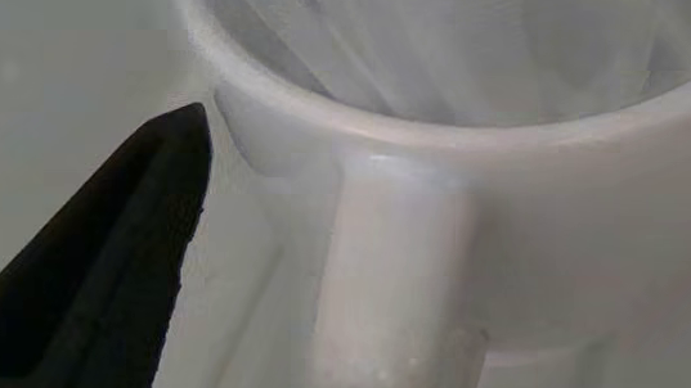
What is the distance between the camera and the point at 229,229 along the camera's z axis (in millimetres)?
168

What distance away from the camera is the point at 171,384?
151 millimetres

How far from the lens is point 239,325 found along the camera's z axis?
15.4cm

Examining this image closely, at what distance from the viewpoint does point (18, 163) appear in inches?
8.28

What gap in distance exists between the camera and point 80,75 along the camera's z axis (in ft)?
0.731

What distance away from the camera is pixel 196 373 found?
151 millimetres

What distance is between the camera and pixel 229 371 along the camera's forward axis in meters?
0.150

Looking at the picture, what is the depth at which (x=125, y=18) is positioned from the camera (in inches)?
9.21
